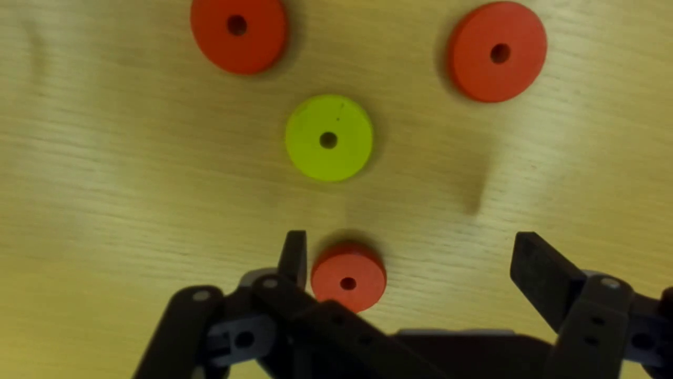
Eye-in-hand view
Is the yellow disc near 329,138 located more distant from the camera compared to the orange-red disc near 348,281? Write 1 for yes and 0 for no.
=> 0
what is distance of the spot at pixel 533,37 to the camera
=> Somewhere near 0.144 metres.
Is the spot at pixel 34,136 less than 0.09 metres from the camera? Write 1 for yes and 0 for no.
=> 0
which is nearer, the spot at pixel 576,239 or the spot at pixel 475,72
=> The closer one is the spot at pixel 475,72.
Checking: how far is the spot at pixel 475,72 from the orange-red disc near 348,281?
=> 0.110 metres or so.
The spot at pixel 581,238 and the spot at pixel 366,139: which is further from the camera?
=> The spot at pixel 581,238 is the more distant one.
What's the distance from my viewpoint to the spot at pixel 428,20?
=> It's about 0.151 metres away.
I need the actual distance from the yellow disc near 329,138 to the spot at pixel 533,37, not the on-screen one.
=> Around 0.087 metres.
